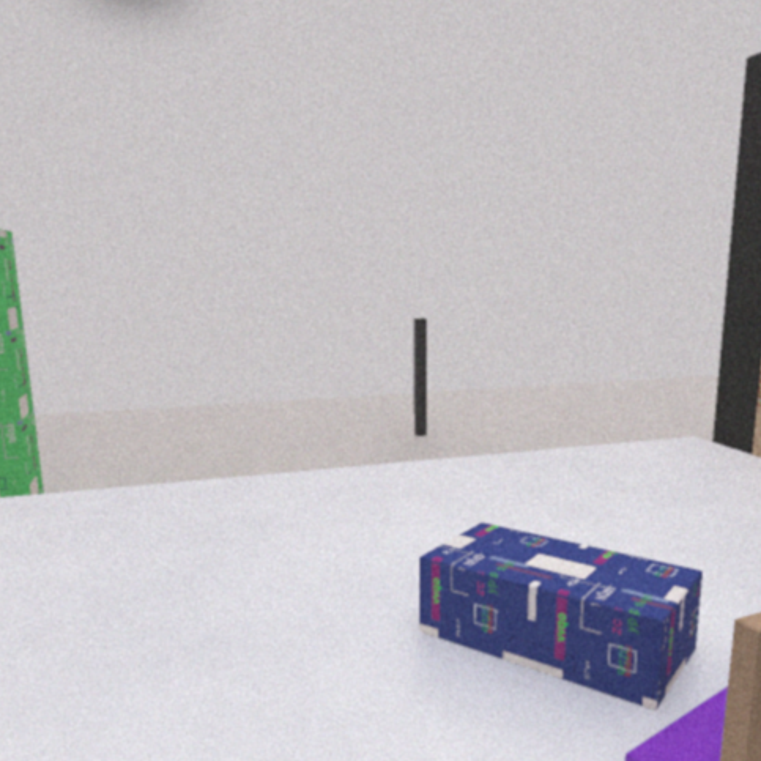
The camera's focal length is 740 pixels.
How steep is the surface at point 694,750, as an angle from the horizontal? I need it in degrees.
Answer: 0°.
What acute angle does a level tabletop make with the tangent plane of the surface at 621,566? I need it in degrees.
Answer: 0°.
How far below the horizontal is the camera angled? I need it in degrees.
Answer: 9°.
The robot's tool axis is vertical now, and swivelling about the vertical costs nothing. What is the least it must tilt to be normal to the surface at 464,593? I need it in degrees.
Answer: 90°.
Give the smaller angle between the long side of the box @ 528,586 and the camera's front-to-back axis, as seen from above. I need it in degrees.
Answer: 52°.
